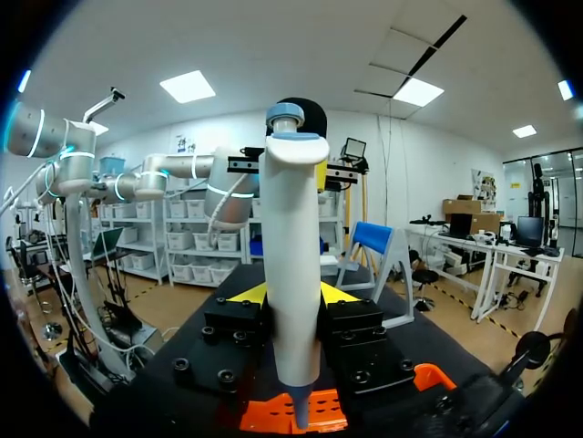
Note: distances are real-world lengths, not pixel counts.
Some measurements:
1. Distance, pixel <249, 109> to pixel <426, 309>? Reply in plain English.
Estimated: 11.8 ft.
2. Distance, pixel <420, 197> to pixel <159, 254>? Reply in plain English.
Estimated: 14.2 ft.
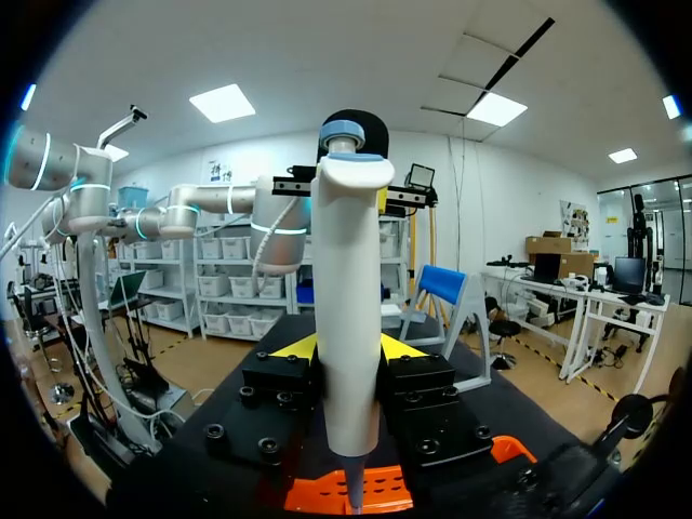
3. Distance, pixel <158, 284> to pixel <200, 226>? Reply in plain English.
Estimated: 4.4 ft.
4. Distance, pixel <510, 151> to pixel <430, 278>? Reply in plain English.
Estimated: 11.9 ft.
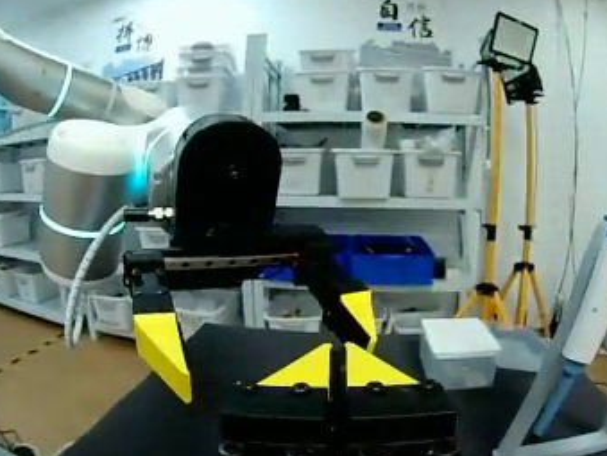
5. Distance, pixel <45, 342> to pixel <453, 170>? Reply in plain English.
Estimated: 9.0 ft.
6. Distance, pixel <409, 310> to pixel <228, 292>? Reply in plain English.
Estimated: 3.6 ft.
